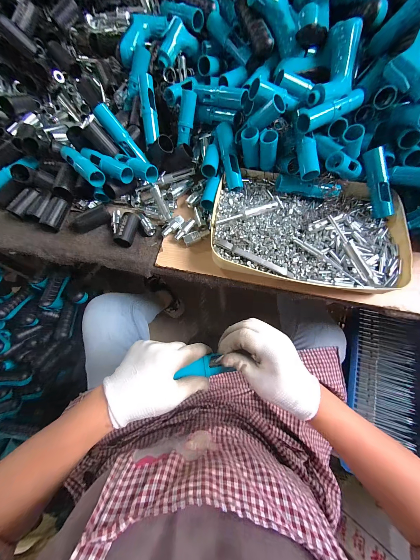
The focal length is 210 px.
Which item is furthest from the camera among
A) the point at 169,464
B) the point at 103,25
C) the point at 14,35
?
the point at 103,25

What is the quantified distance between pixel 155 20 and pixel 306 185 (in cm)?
46.4

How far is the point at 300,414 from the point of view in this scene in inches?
9.26

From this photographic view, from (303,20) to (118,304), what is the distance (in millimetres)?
628

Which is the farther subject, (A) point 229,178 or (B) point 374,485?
(A) point 229,178

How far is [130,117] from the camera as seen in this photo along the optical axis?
1.403 feet

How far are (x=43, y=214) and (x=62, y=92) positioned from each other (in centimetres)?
32.3

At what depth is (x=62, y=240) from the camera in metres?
0.414

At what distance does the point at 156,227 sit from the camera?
1.380ft

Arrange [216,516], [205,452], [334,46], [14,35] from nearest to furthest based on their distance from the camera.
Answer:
[216,516], [205,452], [334,46], [14,35]

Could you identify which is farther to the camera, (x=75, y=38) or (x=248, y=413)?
(x=75, y=38)

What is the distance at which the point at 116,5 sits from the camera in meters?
0.455

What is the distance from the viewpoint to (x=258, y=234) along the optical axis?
361mm

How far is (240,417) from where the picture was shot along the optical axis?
383 millimetres

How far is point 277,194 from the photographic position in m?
0.404

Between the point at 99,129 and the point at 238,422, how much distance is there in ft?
1.968

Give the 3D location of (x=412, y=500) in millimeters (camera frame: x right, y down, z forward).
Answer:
(208, 227, 212)

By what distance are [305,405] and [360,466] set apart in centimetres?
10.2

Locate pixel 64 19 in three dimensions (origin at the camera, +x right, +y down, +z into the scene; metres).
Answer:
(-0.315, -0.567, 0.447)

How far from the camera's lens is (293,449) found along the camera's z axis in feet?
1.264

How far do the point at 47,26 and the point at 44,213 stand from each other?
423 millimetres

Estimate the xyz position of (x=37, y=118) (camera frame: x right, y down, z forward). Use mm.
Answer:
(-382, -356, 455)
